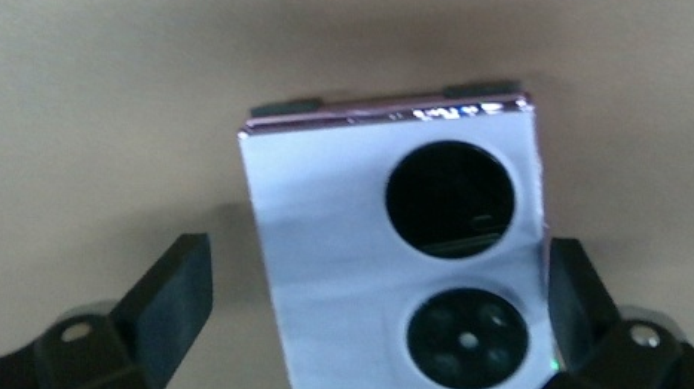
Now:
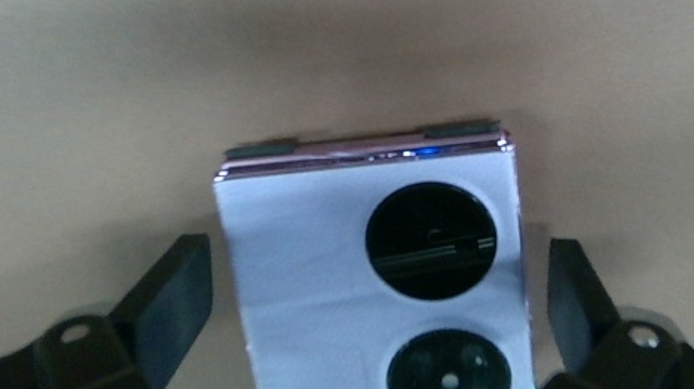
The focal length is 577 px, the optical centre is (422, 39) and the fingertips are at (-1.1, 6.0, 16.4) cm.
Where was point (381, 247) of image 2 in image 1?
[400, 206]
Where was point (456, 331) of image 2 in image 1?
[475, 291]
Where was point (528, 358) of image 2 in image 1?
[547, 321]
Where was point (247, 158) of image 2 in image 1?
[271, 115]
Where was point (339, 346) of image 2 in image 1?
[359, 302]
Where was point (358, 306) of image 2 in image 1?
[378, 263]
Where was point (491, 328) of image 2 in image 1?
[509, 289]
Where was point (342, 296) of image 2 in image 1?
[362, 253]
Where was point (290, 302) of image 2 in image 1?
[313, 257]
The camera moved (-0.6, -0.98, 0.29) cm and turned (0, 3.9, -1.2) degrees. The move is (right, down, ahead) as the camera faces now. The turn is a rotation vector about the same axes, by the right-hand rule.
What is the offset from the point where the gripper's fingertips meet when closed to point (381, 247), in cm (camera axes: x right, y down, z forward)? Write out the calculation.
Match in image 1: (400, 206)
Lens distortion: small
Without the rotation = (400, 206) rotated by (0, -3.9, 1.2) degrees = (357, 206)
Shift in y = 206 - 247 = -41 px
Pixels from centre = 206 - 39 = 167 px
Depth = (focal length * move down - pixels from centre * move ahead) / shift = (577 * (-0.98) - 167 * 0.29) / (-41) = (-565.46 - 48.43) / (-41) = -613.89 / (-41) = 15.0 cm
Right of the camera = (x - centre x) * depth / focal length = (381 - 422) * 15.0 / 577 = -1.1 cm
Down from the camera = (y - centre y) * depth / focal length = (247 - 39) * 15.0 / 577 = 5.4 cm
From the fingertips = (right, down, depth) - fingertips = (-1.1, 5.4, 15.0) - (-1.1, 6.0, 16.4) = (0.0, -0.6, -1.4) cm
Would closing now pinch that exact spot? yes
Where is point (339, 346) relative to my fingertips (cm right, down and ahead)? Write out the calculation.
Match in image 1: (359, 302)
Lens distortion: small
Without the rotation = (359, 302) rotated by (0, -3.9, 1.2) degrees = (313, 303)
Shift in y = 303 - 346 = -43 px
Pixels from centre = 303 - 39 = 264 px
Depth = (focal length * move down - pixels from centre * move ahead) / shift = (577 * (-0.98) - 264 * 0.29) / (-43) = (-565.46 - 76.56) / (-43) = -642.02 / (-43) = 14.9 cm
Right of the camera = (x - centre x) * depth / focal length = (339 - 422) * 14.9 / 577 = -2.1 cm
Down from the camera = (y - centre y) * depth / focal length = (346 - 39) * 14.9 / 577 = 7.9 cm
From the fingertips = (right, down, depth) - fingertips = (-2.1, 7.9, 14.9) - (-1.1, 6.0, 16.4) = (-1.0, 1.9, -1.5) cm
Would closing now pinch that exact spot? no
